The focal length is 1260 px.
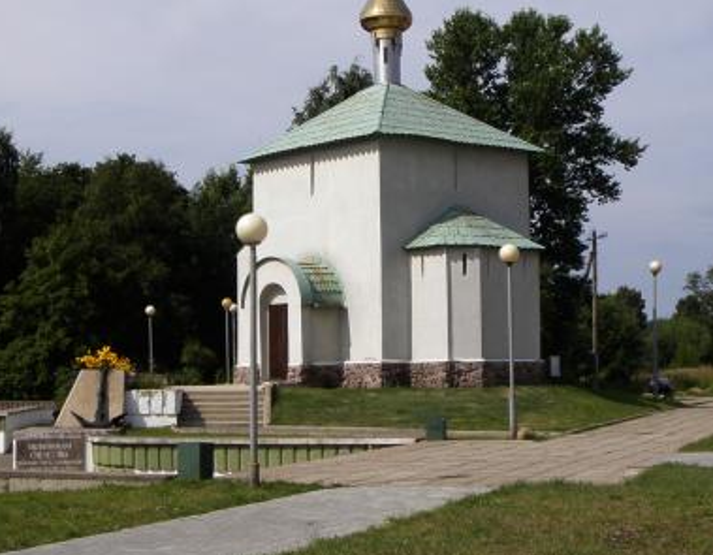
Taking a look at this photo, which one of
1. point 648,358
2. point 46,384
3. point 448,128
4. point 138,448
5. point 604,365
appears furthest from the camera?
point 648,358

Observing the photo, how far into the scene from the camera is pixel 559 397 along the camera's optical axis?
3484 cm

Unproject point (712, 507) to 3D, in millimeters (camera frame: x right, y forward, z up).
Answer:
(3531, 12443, -2278)

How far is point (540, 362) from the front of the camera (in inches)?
1556

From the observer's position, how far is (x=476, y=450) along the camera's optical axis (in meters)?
22.0

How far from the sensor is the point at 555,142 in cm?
4949

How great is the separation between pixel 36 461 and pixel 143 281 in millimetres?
31240

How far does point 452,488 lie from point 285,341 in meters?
24.9

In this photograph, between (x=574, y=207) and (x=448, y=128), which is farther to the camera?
(x=574, y=207)

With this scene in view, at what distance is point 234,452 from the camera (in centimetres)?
2443

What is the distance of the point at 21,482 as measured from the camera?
18611 mm

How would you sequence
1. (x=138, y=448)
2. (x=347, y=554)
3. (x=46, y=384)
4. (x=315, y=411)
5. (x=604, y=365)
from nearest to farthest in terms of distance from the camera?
(x=347, y=554) → (x=138, y=448) → (x=315, y=411) → (x=46, y=384) → (x=604, y=365)

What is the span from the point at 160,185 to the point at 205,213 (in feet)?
13.2

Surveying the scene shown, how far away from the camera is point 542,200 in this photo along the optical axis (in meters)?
50.6

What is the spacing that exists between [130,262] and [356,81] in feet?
55.6

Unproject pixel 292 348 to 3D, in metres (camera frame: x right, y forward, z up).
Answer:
(-1.97, 38.93, -2.21)

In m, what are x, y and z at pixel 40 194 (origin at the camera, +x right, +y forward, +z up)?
(-15.71, 62.78, 4.12)

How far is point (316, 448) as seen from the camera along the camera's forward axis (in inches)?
957

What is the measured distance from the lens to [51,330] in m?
50.0

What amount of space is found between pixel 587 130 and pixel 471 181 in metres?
11.3

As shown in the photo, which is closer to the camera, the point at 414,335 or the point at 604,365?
the point at 414,335

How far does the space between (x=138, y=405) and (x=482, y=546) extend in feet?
84.3

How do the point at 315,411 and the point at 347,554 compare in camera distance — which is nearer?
the point at 347,554
